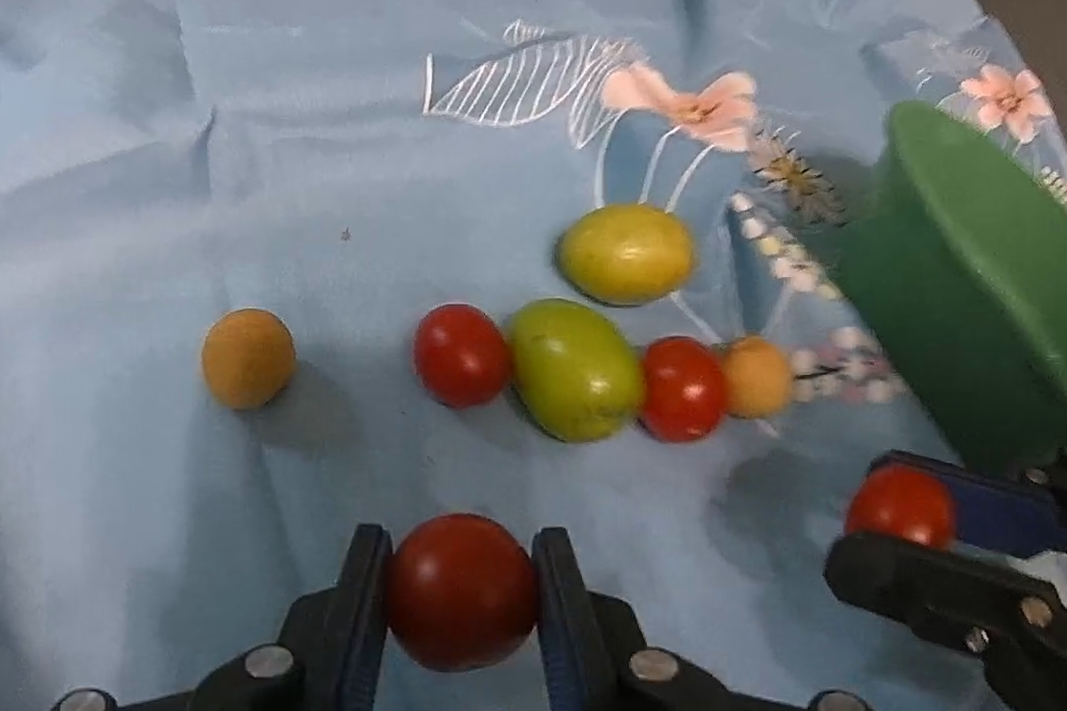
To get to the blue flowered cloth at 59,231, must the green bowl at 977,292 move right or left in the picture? left
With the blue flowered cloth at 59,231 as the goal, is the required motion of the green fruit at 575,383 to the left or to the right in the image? left
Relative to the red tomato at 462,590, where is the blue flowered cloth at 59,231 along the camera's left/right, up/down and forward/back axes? left 13.5cm, then up 8.6cm, then forward 6.9cm
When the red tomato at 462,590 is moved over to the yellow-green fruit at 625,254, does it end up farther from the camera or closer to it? farther
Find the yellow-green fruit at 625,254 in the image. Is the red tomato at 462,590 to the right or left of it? left
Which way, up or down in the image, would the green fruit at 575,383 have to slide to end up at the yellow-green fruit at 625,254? up
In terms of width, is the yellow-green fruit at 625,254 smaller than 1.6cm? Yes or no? no
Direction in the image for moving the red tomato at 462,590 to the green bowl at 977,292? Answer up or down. up
